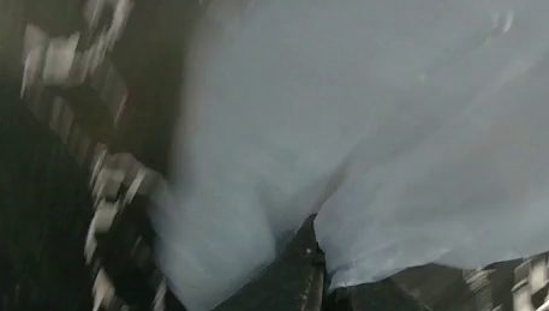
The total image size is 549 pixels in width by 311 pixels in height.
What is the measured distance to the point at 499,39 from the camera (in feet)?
0.518

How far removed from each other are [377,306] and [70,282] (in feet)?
0.263

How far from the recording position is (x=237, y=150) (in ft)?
0.455

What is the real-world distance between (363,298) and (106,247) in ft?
0.237

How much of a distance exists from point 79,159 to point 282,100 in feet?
0.170

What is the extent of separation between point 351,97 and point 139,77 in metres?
0.056

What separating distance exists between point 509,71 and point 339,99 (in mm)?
61

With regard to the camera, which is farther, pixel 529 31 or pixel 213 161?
pixel 529 31

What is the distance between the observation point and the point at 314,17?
14.6cm

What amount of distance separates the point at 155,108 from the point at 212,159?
0.062 ft

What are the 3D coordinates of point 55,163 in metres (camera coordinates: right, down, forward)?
(-0.049, 0.002, 0.123)

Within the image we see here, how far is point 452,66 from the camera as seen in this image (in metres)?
0.154

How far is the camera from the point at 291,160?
0.457ft

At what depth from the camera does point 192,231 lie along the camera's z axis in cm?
13.8

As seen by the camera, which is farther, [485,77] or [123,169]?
[485,77]

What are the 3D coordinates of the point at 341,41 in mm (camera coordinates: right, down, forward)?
(19, -32, 145)

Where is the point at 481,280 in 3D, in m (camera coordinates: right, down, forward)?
(0.087, 0.053, 0.208)

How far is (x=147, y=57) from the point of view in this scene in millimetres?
130

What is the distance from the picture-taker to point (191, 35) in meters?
0.135

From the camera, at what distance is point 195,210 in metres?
0.138
